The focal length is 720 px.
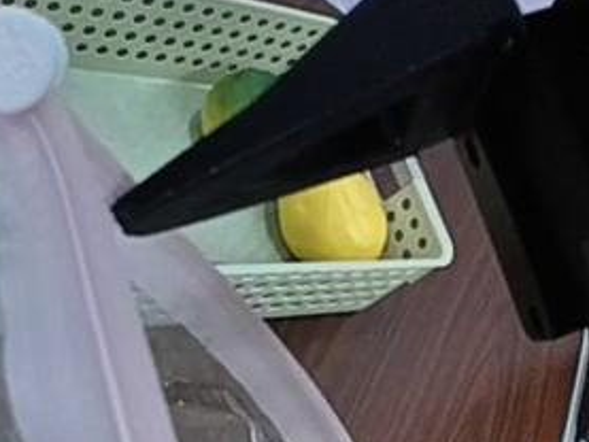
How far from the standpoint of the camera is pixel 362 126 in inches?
5.63

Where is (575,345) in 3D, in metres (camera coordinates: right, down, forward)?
(0.256, 0.111, 0.612)

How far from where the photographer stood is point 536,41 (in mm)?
120

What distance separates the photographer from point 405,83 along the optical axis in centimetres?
11.1

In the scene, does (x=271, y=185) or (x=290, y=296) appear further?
(x=290, y=296)

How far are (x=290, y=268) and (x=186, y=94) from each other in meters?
0.191

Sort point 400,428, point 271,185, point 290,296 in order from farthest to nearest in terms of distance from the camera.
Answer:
point 400,428
point 290,296
point 271,185

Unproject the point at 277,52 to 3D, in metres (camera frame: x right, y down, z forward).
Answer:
(-0.012, -0.125, 0.519)

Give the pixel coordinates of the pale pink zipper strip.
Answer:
[83,336]

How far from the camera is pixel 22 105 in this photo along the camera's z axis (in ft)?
0.331

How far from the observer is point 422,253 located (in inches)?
17.74

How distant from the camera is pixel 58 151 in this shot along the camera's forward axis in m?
0.104

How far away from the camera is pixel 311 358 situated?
1.458 ft

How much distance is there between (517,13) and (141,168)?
1.214 feet

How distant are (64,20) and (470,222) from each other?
38.0cm

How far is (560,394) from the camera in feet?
1.845

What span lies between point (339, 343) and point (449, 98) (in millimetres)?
349

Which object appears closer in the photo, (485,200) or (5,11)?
(5,11)
